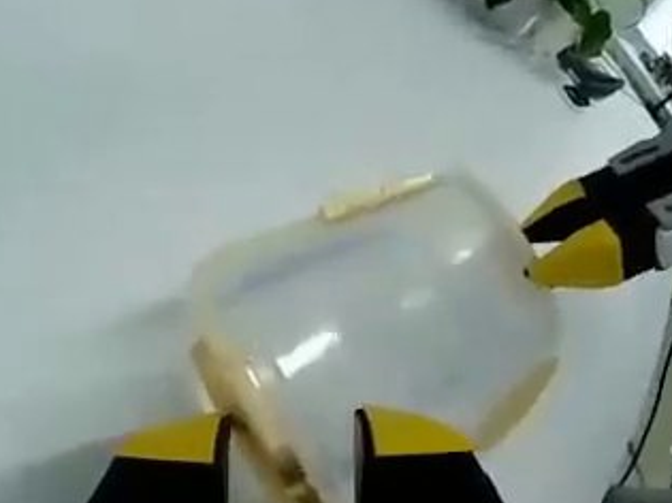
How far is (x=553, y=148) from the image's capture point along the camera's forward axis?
47.7 centimetres

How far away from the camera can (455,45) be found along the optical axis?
17.95 inches

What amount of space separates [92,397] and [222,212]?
10.9 centimetres

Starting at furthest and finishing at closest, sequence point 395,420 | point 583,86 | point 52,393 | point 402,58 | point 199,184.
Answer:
1. point 583,86
2. point 402,58
3. point 199,184
4. point 52,393
5. point 395,420

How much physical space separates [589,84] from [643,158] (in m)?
0.592

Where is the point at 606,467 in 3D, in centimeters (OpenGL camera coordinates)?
(21.9, -18.1, -28.8)

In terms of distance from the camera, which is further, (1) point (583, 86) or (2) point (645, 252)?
(1) point (583, 86)

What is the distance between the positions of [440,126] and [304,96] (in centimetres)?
12.8

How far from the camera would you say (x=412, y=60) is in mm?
381

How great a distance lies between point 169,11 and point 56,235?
0.178 metres

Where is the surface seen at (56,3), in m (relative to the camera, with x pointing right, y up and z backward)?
(-0.176, 0.152, -0.212)

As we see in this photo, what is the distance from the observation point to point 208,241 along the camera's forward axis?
0.676 ft

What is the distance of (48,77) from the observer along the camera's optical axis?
0.631ft

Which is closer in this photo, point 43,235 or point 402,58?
point 43,235

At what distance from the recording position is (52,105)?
189 millimetres

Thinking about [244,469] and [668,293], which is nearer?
[244,469]

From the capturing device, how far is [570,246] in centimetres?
19.7

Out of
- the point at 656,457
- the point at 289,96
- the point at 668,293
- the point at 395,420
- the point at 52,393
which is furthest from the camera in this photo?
the point at 656,457

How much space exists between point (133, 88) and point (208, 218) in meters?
0.088

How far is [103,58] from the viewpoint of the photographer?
0.216m

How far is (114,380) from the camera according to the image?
0.521 feet

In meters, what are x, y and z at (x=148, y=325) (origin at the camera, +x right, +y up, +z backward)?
(-0.077, -0.032, -0.176)

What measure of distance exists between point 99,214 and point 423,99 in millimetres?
276
